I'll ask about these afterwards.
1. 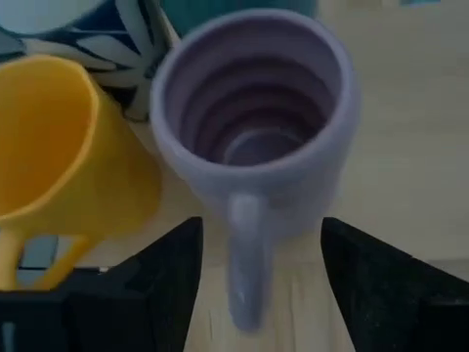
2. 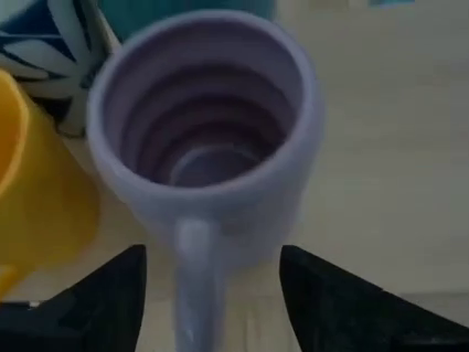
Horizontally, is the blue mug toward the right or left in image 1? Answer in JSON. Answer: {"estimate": "left"}
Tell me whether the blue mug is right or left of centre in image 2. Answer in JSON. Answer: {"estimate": "left"}
